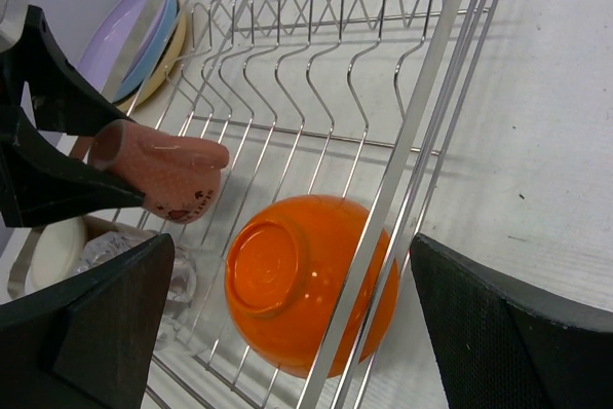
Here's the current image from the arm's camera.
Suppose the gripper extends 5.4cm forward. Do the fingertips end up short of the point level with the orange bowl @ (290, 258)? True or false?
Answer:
False
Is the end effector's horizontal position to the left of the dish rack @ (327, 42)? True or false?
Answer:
True
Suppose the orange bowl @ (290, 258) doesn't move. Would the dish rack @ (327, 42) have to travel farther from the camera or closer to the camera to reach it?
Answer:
Closer
